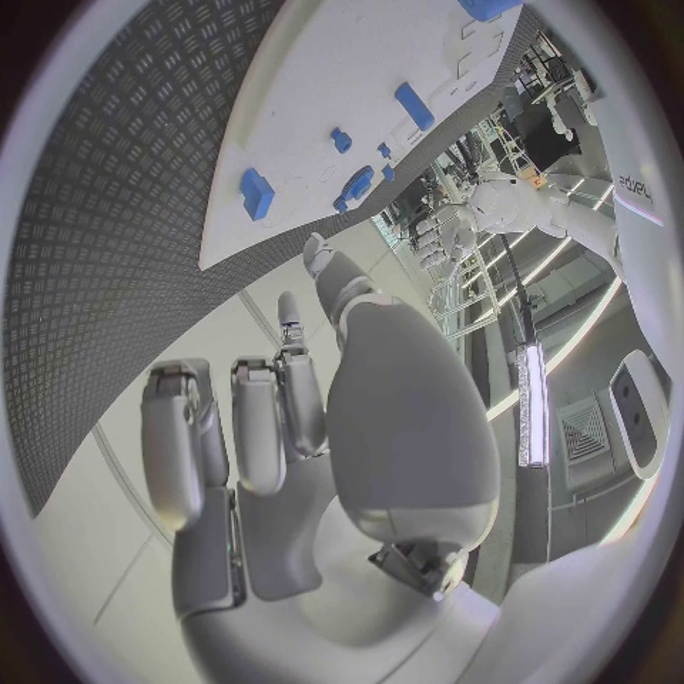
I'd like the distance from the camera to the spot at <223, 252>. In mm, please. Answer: Looks like 175 mm.
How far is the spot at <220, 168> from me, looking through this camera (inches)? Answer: I'd estimate 3.6 in.
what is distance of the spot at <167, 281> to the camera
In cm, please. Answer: 13.4 cm from the camera.
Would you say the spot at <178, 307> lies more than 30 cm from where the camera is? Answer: nope
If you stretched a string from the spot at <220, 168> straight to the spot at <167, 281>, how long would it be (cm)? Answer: About 10.1 cm.
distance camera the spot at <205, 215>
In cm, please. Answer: About 11.9 cm from the camera.
